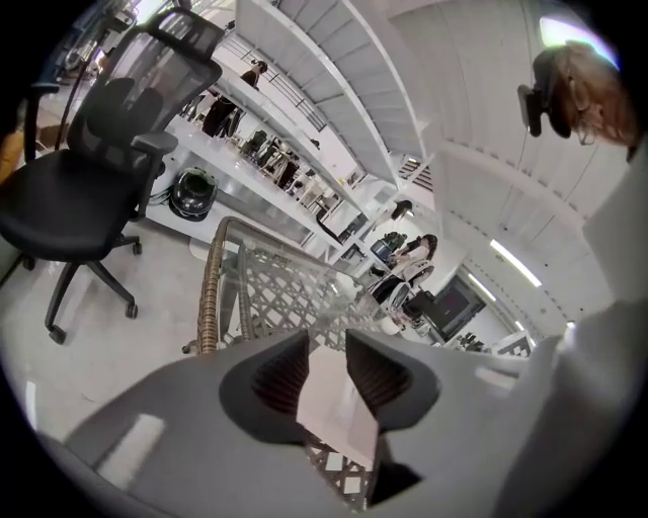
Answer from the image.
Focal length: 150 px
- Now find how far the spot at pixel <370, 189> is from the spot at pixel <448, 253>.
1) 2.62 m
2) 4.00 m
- 2
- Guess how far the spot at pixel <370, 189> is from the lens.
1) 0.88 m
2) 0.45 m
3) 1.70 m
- 3
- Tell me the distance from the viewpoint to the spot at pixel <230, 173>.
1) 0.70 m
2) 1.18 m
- 1
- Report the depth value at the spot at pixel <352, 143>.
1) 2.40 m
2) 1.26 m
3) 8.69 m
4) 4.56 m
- 2
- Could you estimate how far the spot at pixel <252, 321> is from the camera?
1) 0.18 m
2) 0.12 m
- 1
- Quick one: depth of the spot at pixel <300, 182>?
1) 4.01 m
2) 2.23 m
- 1
